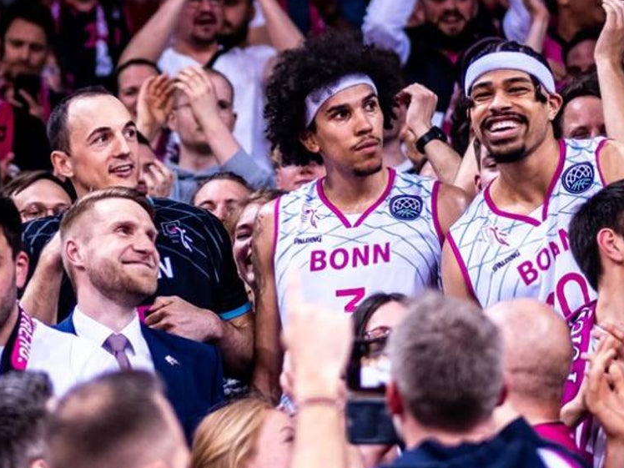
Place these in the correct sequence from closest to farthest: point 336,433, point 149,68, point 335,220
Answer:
1. point 336,433
2. point 335,220
3. point 149,68

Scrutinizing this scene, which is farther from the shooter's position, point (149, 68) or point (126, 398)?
point (149, 68)

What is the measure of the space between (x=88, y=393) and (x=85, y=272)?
2873 mm

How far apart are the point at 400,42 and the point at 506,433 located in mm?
5786

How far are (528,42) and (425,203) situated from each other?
2567mm

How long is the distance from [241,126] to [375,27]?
1054 mm

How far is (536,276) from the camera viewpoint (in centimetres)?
693

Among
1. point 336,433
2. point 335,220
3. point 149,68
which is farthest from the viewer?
point 149,68

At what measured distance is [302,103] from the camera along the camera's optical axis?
25.5 ft

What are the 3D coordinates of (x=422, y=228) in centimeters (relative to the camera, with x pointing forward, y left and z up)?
(726, -46, 2)

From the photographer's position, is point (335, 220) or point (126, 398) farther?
point (335, 220)

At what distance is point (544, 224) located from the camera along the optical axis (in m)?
7.04

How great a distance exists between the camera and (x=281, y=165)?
8622mm

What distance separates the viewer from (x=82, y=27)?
1121 centimetres

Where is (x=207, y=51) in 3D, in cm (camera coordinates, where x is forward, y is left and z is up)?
(1034, 62, 109)

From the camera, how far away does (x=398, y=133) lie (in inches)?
356

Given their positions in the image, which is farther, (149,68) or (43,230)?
(149,68)

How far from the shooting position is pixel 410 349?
4.17m

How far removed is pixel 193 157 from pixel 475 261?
2855mm

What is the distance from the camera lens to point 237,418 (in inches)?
221

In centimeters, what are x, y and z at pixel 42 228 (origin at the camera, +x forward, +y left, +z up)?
(774, 121, 2)

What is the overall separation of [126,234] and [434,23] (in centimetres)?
381

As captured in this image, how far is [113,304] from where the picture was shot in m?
6.80
